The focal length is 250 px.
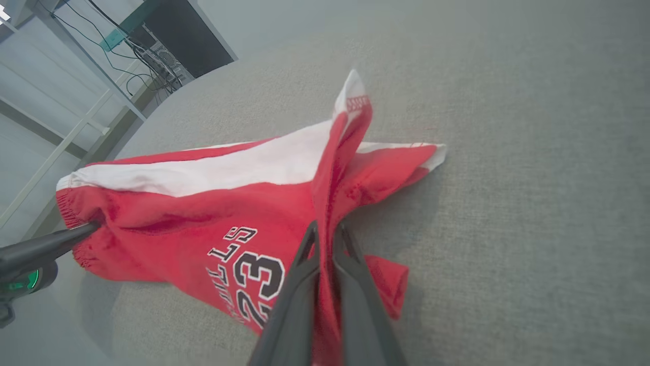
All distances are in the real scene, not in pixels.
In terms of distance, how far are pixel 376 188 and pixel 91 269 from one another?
0.272 m

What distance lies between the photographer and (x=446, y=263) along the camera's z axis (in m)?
0.121

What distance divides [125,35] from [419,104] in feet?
5.074

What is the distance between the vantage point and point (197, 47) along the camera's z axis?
1.511 metres

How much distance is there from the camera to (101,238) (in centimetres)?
22.7

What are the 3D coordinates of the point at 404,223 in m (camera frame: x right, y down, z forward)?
(0.045, 0.011, 0.139)

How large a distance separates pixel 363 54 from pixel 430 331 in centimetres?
24.2

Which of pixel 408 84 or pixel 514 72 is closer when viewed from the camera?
pixel 514 72

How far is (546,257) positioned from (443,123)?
0.093 metres

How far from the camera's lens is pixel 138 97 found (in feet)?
6.701

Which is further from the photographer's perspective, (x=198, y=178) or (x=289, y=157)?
(x=198, y=178)

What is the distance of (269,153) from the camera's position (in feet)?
0.545

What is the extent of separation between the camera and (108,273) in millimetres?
222

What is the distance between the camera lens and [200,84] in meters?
0.475

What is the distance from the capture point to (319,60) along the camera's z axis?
28.0 centimetres

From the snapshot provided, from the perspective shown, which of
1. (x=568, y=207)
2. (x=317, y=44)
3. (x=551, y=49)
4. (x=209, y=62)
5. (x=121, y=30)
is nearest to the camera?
(x=568, y=207)

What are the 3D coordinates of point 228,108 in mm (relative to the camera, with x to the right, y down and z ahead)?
(-125, -125, 325)

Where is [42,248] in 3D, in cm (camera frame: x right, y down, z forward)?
(-25.1, 4.0, 21.3)

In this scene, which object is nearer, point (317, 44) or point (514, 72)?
point (514, 72)

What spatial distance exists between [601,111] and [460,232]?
9.4 cm

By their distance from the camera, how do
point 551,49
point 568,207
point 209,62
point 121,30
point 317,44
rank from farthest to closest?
point 209,62
point 121,30
point 317,44
point 551,49
point 568,207

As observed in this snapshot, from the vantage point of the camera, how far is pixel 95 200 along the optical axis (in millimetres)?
218
